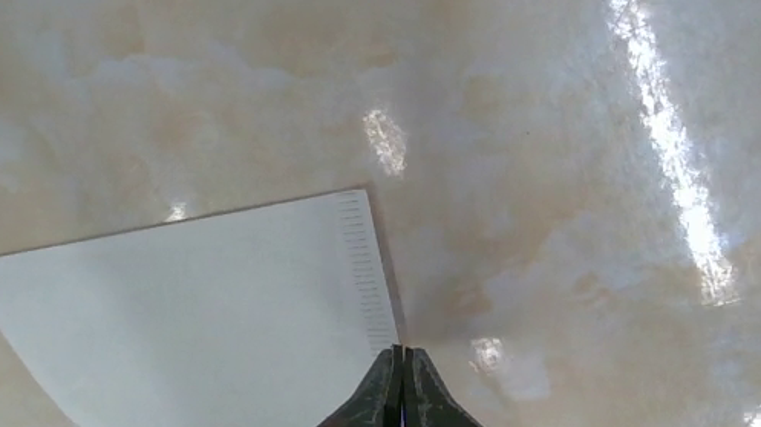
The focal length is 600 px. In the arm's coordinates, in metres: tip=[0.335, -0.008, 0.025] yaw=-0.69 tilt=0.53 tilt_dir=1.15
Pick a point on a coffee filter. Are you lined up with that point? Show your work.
Coffee filter: at (190, 329)
Where the gripper would land: (410, 344)
Gap right in the image ≈ -0.061 m
Gap up in the image ≈ 0.000 m
Image right, in the arm's axes = (cos(yaw), sin(yaw)) = (cos(-0.69), sin(-0.69)) = (0.771, -0.637)
Image up, in the arm's axes = (-sin(yaw), cos(yaw)) = (0.637, 0.771)
Move = gap right × image right + gap up × image up = -0.061 × (0.771, -0.637) + 0.000 × (0.637, 0.771) = (-0.047, 0.039) m
New position = tip + move = (0.335, -0.008) + (-0.047, 0.039) = (0.288, 0.031) m
Length of the move = √((-0.047)² + 0.039²) = 0.061 m
Lined up (within 0.02 m)? 0.061 ≥ 0.02, so no
